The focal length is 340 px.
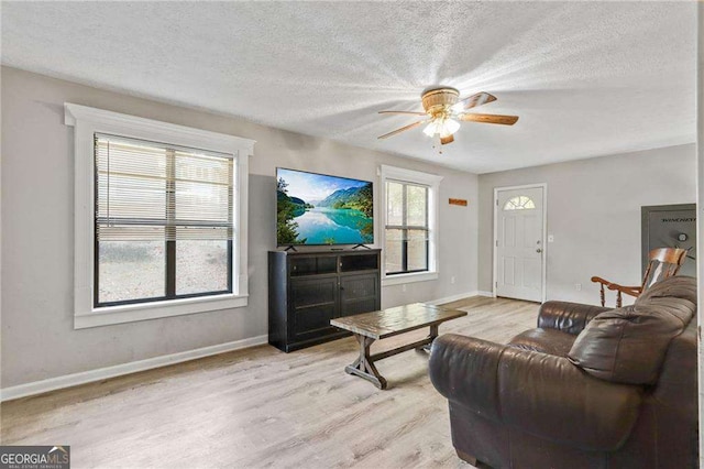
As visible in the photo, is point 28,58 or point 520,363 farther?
point 28,58

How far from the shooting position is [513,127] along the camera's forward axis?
3.72 m

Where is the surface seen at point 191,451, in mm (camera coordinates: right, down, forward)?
(-894, 1213, 1873)

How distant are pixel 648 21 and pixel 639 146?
3409 mm

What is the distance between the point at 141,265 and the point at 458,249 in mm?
4904

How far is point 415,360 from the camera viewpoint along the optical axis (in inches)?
126

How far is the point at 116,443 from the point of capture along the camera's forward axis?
1.94 m

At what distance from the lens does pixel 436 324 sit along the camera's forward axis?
9.77ft

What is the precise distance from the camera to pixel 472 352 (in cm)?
162

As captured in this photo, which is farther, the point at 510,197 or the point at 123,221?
the point at 510,197

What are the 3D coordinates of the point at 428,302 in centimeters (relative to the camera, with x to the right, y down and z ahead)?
(125, 111, 548)

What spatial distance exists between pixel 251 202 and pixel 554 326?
9.99 feet

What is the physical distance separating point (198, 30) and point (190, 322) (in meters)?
2.49

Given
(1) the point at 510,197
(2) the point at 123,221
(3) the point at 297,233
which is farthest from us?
(1) the point at 510,197

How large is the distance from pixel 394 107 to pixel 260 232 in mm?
1918

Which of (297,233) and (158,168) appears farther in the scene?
(297,233)

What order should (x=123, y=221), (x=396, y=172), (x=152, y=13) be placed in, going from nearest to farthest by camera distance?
1. (x=152, y=13)
2. (x=123, y=221)
3. (x=396, y=172)

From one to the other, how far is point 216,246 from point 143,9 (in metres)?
2.17

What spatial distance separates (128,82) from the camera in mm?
2648

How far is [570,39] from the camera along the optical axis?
6.73 feet

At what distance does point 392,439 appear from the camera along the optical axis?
1.98 m

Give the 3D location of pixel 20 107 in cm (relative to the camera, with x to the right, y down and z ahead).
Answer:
(-244, -94, 247)

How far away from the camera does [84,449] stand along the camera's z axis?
1885 mm
